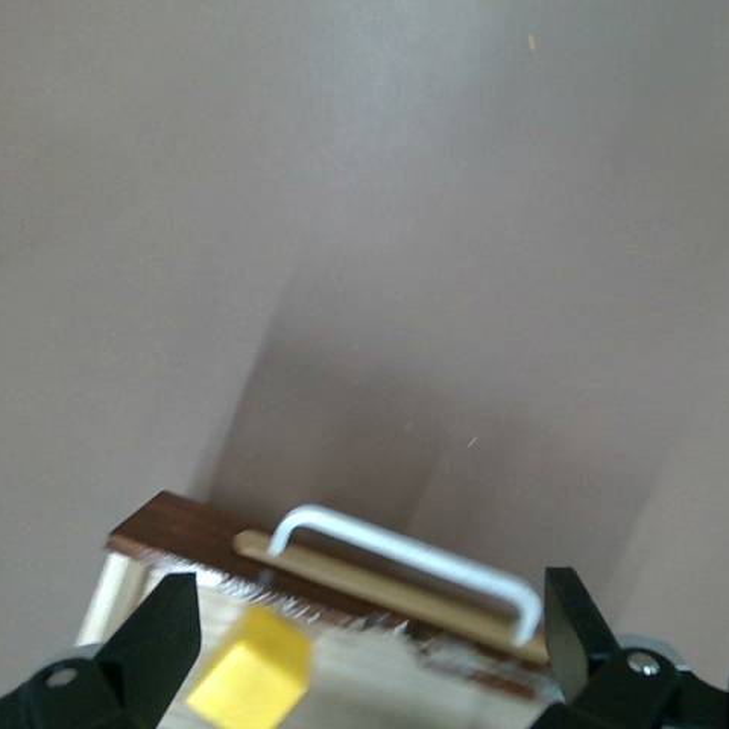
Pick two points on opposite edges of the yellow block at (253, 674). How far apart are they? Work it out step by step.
True size ≈ 5.3 cm
Endpoints: (217, 650), (295, 702)
Apparent size = √((295 − 217)² + (702 − 650)²) = 94 px
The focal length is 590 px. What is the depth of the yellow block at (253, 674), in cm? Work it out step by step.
Distance from the camera = focal length × true size / apparent size = 590 × 5.3 / 94 = 33.3 cm
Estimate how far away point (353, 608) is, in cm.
31.9
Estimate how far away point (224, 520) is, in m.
0.37
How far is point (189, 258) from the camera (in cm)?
45.3
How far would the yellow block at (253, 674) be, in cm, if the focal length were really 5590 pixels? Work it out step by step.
Distance from the camera = focal length × true size / apparent size = 5590 × 5.3 / 94 = 315.2 cm
